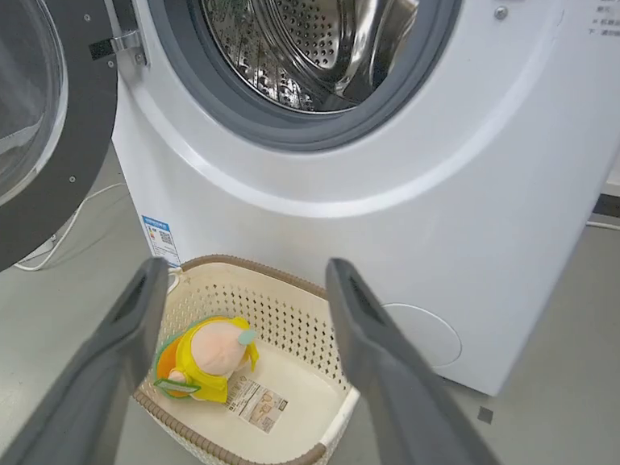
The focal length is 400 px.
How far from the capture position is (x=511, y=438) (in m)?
0.535

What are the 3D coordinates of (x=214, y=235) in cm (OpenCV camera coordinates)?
(-15.3, 0.4, 61.9)

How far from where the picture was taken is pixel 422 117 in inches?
15.62

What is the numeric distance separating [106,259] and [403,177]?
678 mm

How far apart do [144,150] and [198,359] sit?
1.078 feet

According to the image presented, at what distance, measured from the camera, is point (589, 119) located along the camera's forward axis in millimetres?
324

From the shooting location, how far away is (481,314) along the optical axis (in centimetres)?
47.2

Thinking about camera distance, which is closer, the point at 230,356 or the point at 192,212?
the point at 230,356

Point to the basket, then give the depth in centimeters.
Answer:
(246, 267), 56.9 centimeters

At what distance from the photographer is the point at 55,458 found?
0.054m

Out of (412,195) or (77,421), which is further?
(412,195)

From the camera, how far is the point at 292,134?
47.4cm

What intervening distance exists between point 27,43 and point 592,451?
31.28 inches

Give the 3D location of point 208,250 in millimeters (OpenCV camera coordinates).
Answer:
(-170, 29, 650)

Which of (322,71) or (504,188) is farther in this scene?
(322,71)

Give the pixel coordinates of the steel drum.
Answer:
(310,25)

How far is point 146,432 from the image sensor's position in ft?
1.701

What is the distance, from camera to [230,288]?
23.64 inches

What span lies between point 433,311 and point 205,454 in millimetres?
305
